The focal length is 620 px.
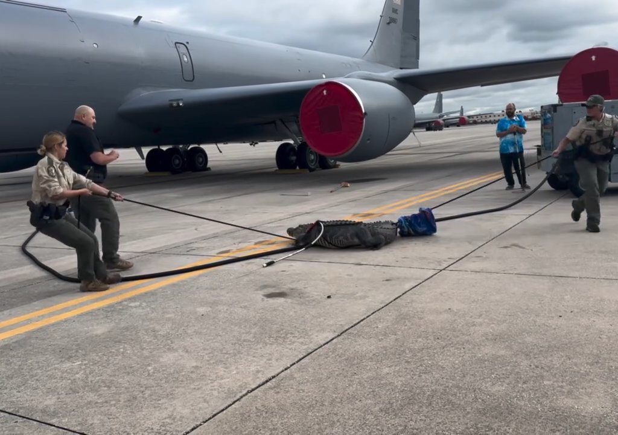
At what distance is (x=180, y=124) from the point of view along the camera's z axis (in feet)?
45.5

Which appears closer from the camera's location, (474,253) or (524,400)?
(524,400)

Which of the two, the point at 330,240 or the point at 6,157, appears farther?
the point at 6,157

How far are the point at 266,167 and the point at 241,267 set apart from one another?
13.8 metres

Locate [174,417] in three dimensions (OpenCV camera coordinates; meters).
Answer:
(-0.60, 0.89, 2.73)

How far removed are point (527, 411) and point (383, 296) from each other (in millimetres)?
1847

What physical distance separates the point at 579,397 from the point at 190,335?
7.30 feet

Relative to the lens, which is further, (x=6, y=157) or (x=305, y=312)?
(x=6, y=157)

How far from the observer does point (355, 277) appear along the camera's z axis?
5.04 metres

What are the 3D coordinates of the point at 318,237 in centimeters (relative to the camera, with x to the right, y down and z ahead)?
(9, 20, 624)

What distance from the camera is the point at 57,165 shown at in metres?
4.88

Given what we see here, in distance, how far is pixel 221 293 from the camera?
4.75 meters

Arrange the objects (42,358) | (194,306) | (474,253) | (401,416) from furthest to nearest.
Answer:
1. (474,253)
2. (194,306)
3. (42,358)
4. (401,416)

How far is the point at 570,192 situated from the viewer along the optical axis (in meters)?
9.45

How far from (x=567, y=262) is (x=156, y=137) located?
36.0ft

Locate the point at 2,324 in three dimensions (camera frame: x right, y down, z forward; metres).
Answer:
(-2.11, 0.74, 4.25)

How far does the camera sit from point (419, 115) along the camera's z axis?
27188 mm

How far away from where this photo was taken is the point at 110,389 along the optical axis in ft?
10.0

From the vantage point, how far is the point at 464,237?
648 cm

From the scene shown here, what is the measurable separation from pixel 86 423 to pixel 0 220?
26.1 feet

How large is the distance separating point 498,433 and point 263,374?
3.96ft

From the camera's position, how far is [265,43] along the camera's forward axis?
17.4 m

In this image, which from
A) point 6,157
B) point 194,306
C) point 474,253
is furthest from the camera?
point 6,157
